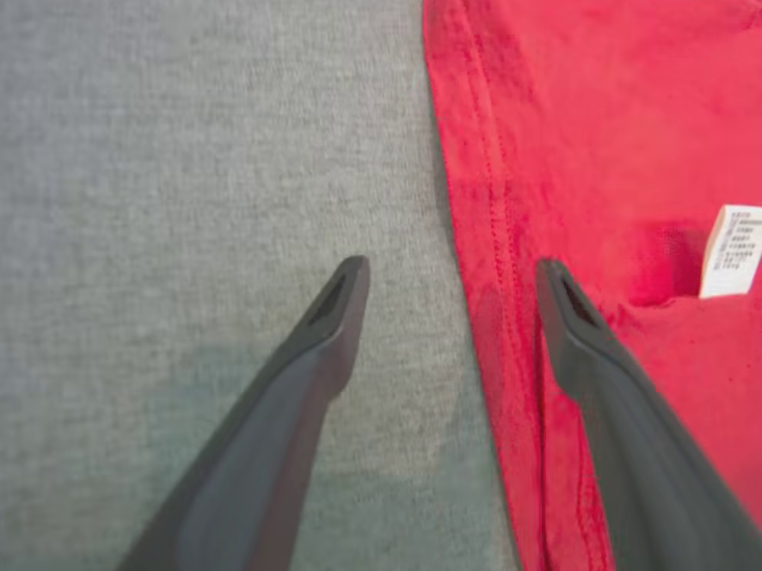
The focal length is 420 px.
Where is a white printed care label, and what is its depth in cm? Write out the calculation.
Location: (743, 224)
Edges: (716, 295), (752, 206)
Apparent span = sqrt((752 - 716)**2 + (295 - 206)**2) = 96 px
Actual span ~ 3.3 cm
Distance from the camera = focal length * actual span / apparent span = 420 * 3.3 / 96 = 14.4 cm
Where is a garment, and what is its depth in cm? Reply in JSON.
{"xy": [644, 103], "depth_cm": 17.2}
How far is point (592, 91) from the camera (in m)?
0.163
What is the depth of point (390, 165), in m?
0.129
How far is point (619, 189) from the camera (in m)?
0.156
